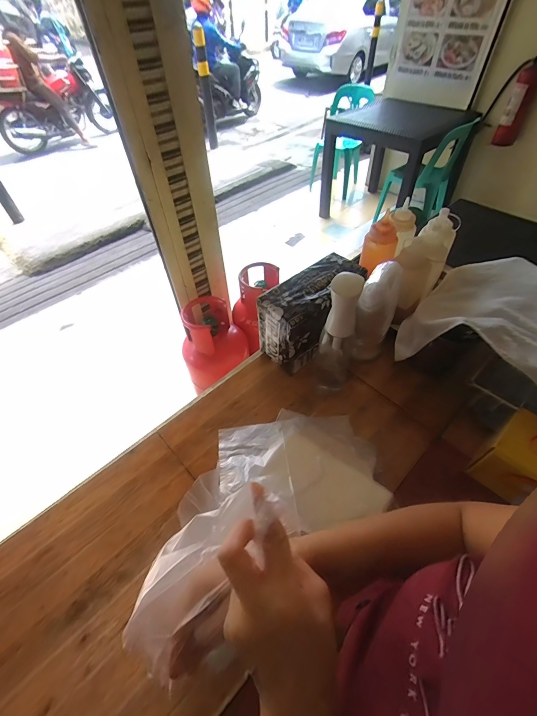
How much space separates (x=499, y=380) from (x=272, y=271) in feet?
3.54

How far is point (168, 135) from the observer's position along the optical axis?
107.5cm

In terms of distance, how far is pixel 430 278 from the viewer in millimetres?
737

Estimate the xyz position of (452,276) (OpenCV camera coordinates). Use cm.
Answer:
(41.9, -18.7, 73.4)

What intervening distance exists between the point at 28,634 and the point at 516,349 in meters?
0.86

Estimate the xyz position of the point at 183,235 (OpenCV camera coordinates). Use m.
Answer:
(-0.346, -0.499, 1.310)

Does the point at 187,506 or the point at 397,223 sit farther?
the point at 397,223

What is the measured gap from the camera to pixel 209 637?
0.27 metres

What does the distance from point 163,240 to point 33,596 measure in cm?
111.7

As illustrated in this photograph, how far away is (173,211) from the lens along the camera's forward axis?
1.21 m

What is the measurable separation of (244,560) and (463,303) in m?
0.67

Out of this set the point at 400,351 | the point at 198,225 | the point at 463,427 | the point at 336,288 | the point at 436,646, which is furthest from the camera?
the point at 198,225

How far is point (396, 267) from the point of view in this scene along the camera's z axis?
624 mm

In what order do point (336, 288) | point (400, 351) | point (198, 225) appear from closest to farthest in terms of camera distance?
point (336, 288) → point (400, 351) → point (198, 225)

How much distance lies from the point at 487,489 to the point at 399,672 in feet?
1.53

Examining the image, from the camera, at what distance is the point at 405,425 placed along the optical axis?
66.0 cm

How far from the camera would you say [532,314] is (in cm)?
62.4

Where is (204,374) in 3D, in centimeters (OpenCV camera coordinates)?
(-28.6, 7.3, 144.1)

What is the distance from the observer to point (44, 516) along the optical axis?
0.55 meters

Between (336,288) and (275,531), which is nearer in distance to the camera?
(275,531)

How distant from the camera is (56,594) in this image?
1.579ft

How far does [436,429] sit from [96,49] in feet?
4.12
